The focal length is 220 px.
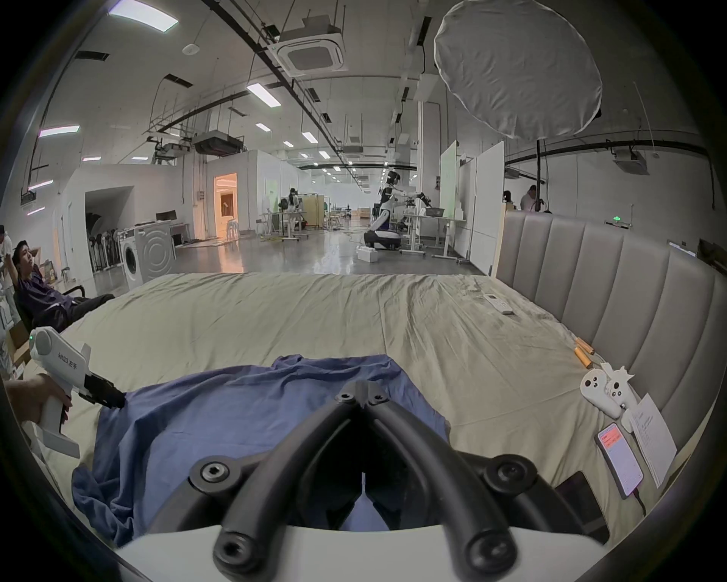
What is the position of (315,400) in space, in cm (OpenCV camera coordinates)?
(-7.8, 17.5, 31.2)

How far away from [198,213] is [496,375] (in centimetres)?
842.8

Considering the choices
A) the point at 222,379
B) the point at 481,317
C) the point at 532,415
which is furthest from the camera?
the point at 481,317

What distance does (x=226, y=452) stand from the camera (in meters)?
0.196

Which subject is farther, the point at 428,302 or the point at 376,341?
the point at 428,302

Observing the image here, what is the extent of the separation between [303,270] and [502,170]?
9.366 ft

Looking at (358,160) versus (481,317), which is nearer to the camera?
(481,317)

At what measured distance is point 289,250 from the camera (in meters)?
4.143

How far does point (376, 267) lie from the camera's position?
9.689 ft

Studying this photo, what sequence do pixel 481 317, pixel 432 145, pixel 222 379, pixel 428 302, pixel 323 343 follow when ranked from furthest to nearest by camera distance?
pixel 432 145, pixel 428 302, pixel 481 317, pixel 323 343, pixel 222 379

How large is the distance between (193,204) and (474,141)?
9.612 metres

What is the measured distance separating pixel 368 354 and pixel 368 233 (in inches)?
148.62

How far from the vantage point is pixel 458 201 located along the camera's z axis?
3270 millimetres

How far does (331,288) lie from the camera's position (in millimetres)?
788

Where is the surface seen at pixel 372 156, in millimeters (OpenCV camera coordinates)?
(317, -4799, 6680)

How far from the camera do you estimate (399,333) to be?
0.510m

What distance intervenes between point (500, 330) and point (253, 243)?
571.1cm

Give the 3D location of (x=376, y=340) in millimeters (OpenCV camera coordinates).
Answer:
(29, 113, 484)

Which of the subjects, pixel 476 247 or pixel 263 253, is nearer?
pixel 476 247

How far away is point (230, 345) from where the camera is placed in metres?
0.426

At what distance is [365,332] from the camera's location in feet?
1.699

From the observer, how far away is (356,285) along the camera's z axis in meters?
0.822

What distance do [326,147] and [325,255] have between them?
528.8 centimetres
